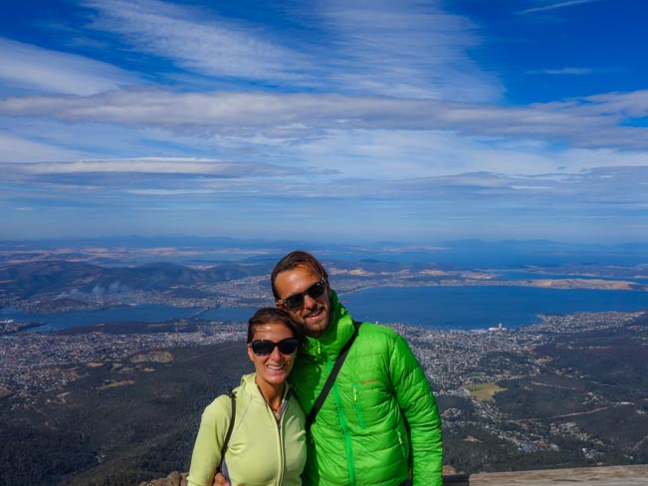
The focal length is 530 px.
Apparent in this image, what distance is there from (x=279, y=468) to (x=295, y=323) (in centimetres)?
86

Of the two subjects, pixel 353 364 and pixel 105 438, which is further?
pixel 105 438

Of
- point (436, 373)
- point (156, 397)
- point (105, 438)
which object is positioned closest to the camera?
point (105, 438)

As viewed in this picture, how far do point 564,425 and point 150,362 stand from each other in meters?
53.7

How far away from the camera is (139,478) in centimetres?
2772

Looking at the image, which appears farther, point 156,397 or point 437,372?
point 437,372

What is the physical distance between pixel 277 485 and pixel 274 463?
14 cm

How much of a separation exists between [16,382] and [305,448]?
7871cm

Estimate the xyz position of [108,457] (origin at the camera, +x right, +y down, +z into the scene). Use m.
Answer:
(-17.82, 17.78, 44.12)

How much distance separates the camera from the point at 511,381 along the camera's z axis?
6857 centimetres

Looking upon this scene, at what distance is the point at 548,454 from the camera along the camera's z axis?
37757mm

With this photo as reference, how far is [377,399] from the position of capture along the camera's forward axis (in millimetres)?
3336

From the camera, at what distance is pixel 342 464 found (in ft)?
11.0

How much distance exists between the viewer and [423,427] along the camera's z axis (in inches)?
133

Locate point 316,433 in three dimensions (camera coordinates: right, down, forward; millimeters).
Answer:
(-51, 1245, 3450)

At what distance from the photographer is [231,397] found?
311cm

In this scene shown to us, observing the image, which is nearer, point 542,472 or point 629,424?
point 542,472

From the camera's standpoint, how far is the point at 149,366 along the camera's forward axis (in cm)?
7297

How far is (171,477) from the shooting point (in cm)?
1159

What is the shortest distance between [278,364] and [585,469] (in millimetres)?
2330

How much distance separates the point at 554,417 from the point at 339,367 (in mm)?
59581

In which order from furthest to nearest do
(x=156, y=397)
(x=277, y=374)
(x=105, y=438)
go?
(x=156, y=397) → (x=105, y=438) → (x=277, y=374)

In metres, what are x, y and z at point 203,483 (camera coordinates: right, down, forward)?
(-0.69, 1.38, 3.05)
